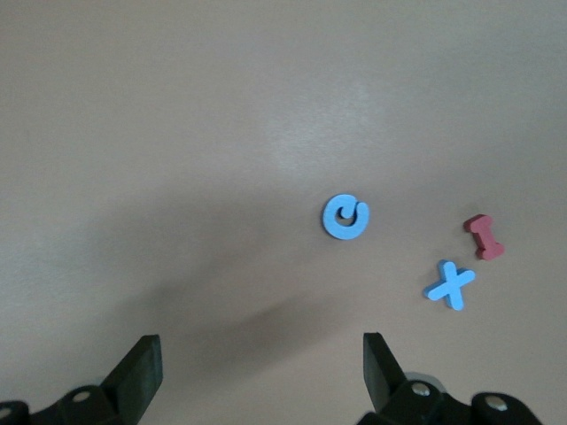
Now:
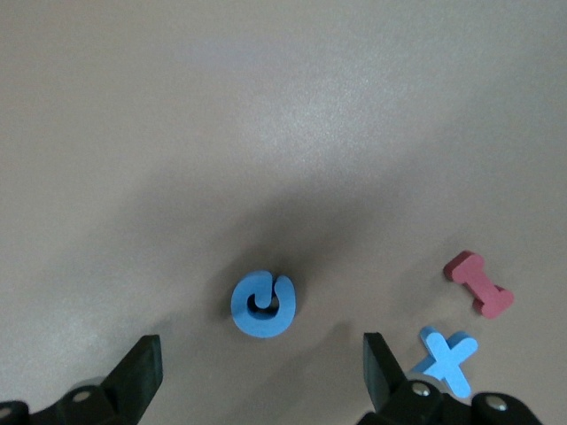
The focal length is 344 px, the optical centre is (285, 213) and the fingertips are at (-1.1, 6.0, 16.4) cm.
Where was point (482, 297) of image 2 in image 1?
[485, 245]
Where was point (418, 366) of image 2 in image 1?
[432, 285]
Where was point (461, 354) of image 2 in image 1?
[463, 280]
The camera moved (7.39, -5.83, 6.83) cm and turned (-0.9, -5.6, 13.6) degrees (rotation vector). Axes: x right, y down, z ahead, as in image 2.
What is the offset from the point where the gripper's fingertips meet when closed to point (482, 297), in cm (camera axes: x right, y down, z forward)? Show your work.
Match in image 1: (485, 245)
Lens distortion: small
Corrected for the turn = (485, 245) rotated by (0.9, 5.6, -13.6) degrees = (534, 186)
Parallax in y = 186 - 297 = -111 px
Pixels from centre = 186 - 213 = -27 px
Depth = (focal length · move down - pixels from centre · move ahead) / parallax = (344 · (-5.83) - (-27) · 6.83) / (-111) = (-2005.52 - (-184.41)) / (-111) = -1821.11 / (-111) = 16.4 cm
Right of the camera ≈ 9.5 cm
Down from the camera ≈ 4.1 cm
From the fingertips = (right, down, depth) - fingertips = (9.5, 4.1, 16.4) - (-1.1, 6.0, 16.4) = (10.6, -1.9, 0.0) cm
Between the fingers? no
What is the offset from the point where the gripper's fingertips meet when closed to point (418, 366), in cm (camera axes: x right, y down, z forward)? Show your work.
Match in image 1: (432, 285)
Lens distortion: small
Corrected for the turn = (432, 285) rotated by (0.9, 5.6, -13.6) degrees = (486, 241)
Parallax in y = 241 - 366 = -125 px
Pixels from centre = 241 - 213 = 28 px
Depth = (focal length · move down - pixels from centre · move ahead) / parallax = (344 · (-5.83) - 28 · 6.83) / (-125) = (-2005.52 - 191.24) / (-125) = -2196.76 / (-125) = 17.6 cm
Right of the camera = (x - centre x) · depth / focal length = (418 - 285) · 17.6 / 344 = 6.8 cm
Down from the camera = (y - centre y) · depth / focal length = (366 - 213) · 17.6 / 344 = 7.8 cm
From the fingertips = (right, down, depth) - fingertips = (6.8, 7.8, 17.6) - (-1.1, 6.0, 16.4) = (7.9, 1.8, 1.2) cm
Between the fingers? no
